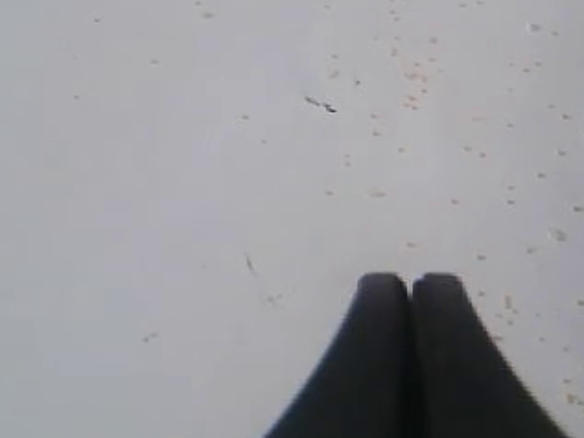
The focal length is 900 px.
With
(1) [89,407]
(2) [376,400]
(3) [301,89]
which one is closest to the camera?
(2) [376,400]

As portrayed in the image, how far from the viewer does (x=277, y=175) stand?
12.05 inches

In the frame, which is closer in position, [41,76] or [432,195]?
[432,195]

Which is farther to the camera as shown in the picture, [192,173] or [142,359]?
[192,173]

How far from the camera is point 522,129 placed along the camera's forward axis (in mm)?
303

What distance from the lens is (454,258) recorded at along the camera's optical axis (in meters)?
0.275

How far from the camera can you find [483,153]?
29.8cm

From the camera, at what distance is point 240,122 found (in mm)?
324

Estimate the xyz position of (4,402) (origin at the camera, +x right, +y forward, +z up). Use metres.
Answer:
(-0.077, 0.270, -0.049)

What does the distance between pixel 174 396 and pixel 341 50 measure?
0.476 ft

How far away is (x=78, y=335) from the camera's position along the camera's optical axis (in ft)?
0.915

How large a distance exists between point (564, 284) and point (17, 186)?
183 millimetres

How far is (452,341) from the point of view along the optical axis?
9.7 centimetres

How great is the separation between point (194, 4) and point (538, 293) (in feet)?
0.624

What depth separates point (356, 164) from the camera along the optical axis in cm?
30.4

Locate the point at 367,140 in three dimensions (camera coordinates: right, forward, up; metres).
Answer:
(0.026, 0.310, 0.027)

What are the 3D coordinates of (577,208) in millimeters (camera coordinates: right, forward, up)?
(89, 279, 3)

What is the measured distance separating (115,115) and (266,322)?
108mm

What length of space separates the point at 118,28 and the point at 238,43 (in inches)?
2.02

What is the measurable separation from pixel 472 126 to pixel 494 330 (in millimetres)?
80

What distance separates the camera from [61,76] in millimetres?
353

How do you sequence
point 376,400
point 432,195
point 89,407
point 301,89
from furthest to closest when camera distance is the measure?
1. point 301,89
2. point 432,195
3. point 89,407
4. point 376,400

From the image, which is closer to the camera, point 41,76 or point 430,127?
point 430,127
